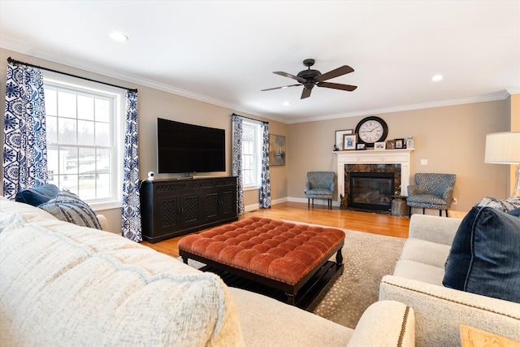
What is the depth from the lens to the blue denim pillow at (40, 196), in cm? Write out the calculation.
Opposite edges: (15, 201), (59, 190)
Actual span across the line of sight ~ 27.8 cm
Span in pixels = sqrt((59 - 15)**2 + (201 - 190)**2) = 45 px
Focal length ~ 250 px
Depth = focal length * actual span / span in pixels = 250 * 27.8 / 45 = 154.4 cm
